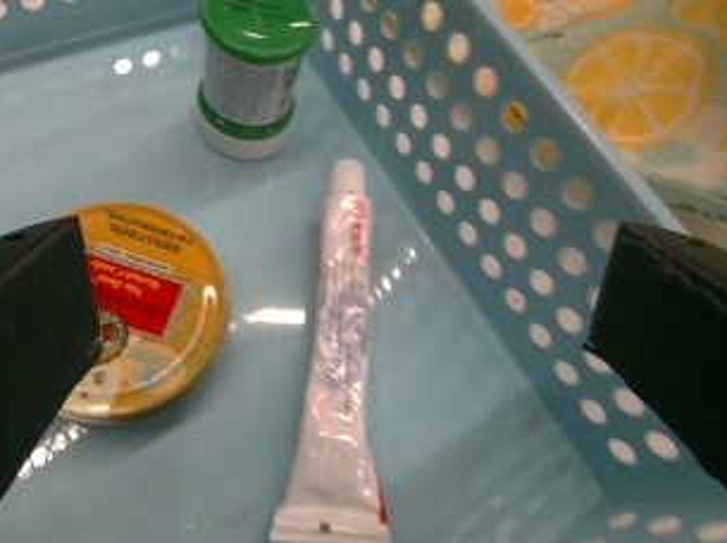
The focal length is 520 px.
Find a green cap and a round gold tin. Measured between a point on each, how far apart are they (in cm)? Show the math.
Green cap: pixel (258, 25), depth ≈ 17.1 cm
Round gold tin: pixel (151, 313), depth ≈ 15.9 cm
Offset across the image ≈ 10.0 cm
Depth offset = 17.1 − 15.9 = 1.2 cm
Distance = √(offset across the image² + depth offset²) = √(10.0² + 1.2²) = 10.1 cm
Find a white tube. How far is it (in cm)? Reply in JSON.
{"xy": [337, 367], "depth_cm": 16.6}
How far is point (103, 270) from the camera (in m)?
0.162
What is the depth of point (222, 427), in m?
0.172
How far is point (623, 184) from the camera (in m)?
0.135
